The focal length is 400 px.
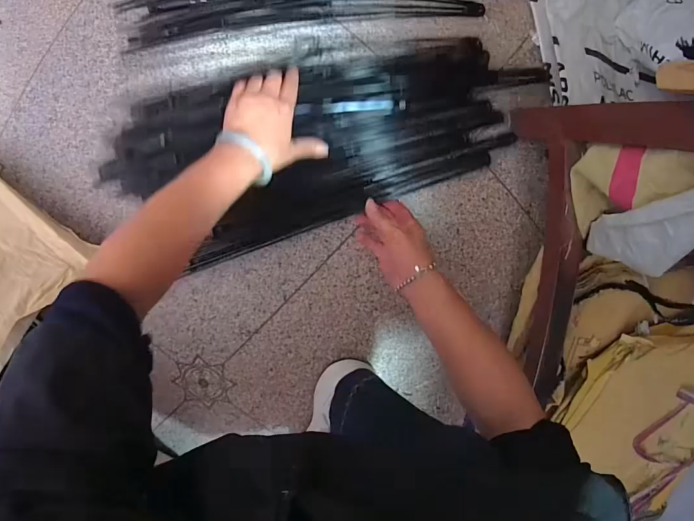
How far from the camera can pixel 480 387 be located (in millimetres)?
368

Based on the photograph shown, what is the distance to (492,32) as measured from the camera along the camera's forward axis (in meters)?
0.487

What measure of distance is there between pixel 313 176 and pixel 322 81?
0.129m

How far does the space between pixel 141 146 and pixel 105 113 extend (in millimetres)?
107

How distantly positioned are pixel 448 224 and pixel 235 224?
0.309 m

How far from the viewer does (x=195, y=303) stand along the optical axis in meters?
0.583

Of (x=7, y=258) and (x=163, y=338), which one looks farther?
(x=163, y=338)

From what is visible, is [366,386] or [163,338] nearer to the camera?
[366,386]

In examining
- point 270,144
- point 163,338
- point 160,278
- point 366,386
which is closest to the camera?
point 160,278

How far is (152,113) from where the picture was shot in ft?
1.507

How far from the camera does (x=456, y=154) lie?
1.771 ft

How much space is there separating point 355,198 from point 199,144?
22.4 cm

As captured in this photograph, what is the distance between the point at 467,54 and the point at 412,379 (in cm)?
52.1

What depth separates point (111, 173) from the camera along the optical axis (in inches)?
19.65

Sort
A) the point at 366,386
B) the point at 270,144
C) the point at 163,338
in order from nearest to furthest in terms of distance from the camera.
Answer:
the point at 270,144, the point at 366,386, the point at 163,338

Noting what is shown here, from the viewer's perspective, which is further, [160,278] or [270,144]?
[270,144]

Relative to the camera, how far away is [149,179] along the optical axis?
49.7 cm

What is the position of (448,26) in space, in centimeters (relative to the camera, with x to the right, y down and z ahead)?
(15.6, -32.7, 48.3)

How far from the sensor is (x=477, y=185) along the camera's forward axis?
1.827ft

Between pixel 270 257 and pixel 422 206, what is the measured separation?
231 mm

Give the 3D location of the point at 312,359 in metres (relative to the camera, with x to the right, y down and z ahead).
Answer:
(-0.053, 0.161, 0.628)

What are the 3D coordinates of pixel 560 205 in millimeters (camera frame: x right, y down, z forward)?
(265, -60, 434)

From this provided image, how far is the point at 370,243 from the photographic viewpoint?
0.531 metres
